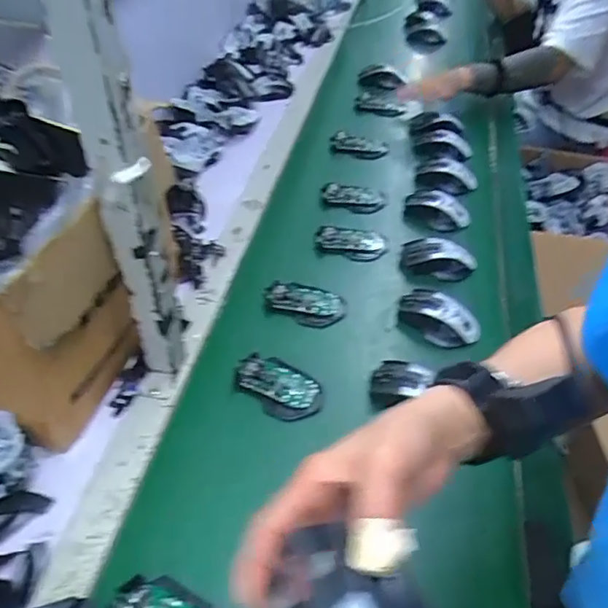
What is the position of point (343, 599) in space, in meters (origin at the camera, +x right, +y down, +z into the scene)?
(0.018, 0.137, 0.251)

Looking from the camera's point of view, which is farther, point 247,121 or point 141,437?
point 247,121

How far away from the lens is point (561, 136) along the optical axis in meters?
1.443

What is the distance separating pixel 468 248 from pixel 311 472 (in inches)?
25.15

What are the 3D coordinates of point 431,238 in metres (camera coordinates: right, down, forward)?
(0.202, -0.104, 0.859)

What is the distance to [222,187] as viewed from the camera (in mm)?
1038

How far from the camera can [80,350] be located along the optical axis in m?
0.573

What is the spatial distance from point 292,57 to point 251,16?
239mm

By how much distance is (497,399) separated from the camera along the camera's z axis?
348 millimetres

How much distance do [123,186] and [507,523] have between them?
49.7 centimetres

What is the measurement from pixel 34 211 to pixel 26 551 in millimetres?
324

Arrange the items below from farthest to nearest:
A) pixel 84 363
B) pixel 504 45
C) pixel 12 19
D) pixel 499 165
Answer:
pixel 504 45, pixel 499 165, pixel 84 363, pixel 12 19

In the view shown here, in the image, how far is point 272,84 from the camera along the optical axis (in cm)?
126.0

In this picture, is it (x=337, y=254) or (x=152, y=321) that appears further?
(x=337, y=254)

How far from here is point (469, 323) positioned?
0.746 m

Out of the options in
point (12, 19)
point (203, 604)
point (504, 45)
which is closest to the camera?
point (12, 19)

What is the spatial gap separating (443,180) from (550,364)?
699 mm

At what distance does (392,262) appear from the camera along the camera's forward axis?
863 millimetres

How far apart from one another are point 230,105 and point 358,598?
3.569ft

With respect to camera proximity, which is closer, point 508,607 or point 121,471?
point 508,607

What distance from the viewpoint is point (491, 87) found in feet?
3.916

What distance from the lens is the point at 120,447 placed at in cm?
61.8

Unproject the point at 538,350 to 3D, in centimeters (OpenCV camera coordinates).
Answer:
(16.8, 3.3, 38.7)
